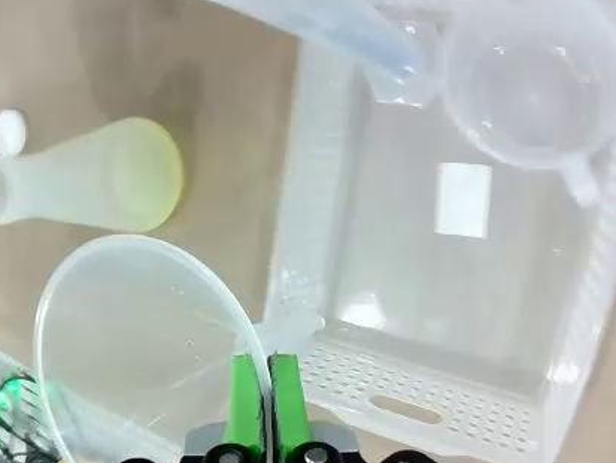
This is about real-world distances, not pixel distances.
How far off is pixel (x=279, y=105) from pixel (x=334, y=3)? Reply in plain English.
The straight-line distance between pixel (x=334, y=3) and pixel (x=279, y=105) is 7.9 inches.
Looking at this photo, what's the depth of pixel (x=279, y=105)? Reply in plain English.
Pixel (x=279, y=105) lies at roughly 16.7 inches from the camera.
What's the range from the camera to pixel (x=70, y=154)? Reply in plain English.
The camera sees pixel (x=70, y=154) at a depth of 14.9 inches.
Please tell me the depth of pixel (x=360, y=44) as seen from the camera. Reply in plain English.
From the lens, pixel (x=360, y=44) is about 10.4 inches away.
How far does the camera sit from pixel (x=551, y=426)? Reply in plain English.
Pixel (x=551, y=426) is at a depth of 12.5 inches.
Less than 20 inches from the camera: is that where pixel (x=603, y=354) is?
Yes.
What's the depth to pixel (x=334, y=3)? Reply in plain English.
The scene depth at pixel (x=334, y=3) is 8.8 inches.
